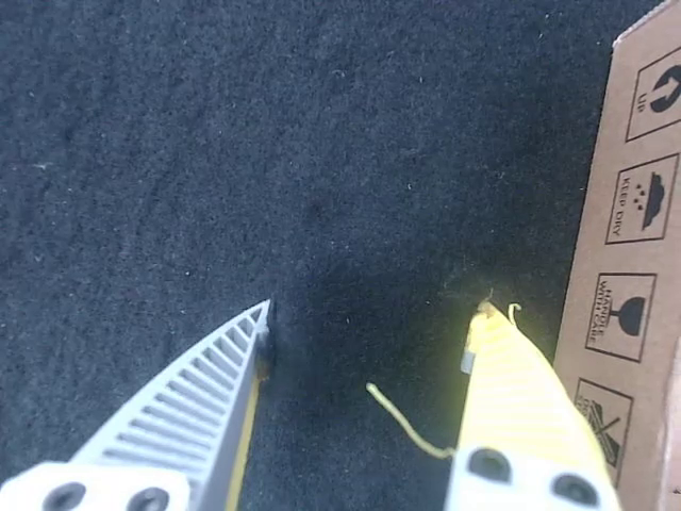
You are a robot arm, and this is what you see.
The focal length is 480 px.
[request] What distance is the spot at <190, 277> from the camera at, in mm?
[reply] around 147 mm
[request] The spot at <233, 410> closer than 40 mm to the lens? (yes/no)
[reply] no
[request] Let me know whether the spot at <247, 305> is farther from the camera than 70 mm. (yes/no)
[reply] yes
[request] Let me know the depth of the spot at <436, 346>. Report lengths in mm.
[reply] around 152 mm
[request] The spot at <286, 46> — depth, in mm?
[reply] around 151 mm
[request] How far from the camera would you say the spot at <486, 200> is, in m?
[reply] around 0.154 m
